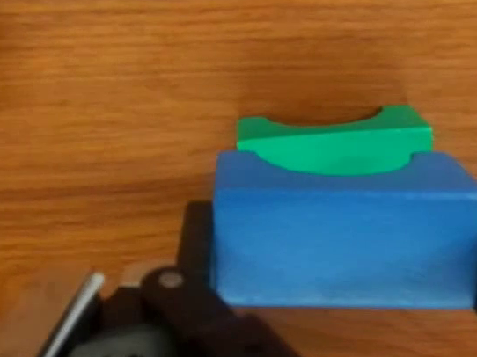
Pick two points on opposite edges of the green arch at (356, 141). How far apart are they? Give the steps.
True size: about 5.1 cm
Opposite edges: (240, 151), (432, 135)
Size in pixels = sqrt((432 - 240)^2 + (151 - 135)^2) = 193 px
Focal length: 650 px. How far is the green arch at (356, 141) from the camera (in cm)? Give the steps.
Distance from the camera = focal length * true size / size in pixels = 650 * 5.1 / 193 = 17.2 cm
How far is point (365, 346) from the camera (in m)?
0.270
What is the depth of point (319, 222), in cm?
14.6
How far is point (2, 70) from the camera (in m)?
0.238
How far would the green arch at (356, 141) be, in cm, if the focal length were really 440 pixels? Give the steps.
Distance from the camera = focal length * true size / size in pixels = 440 * 5.1 / 193 = 11.6 cm
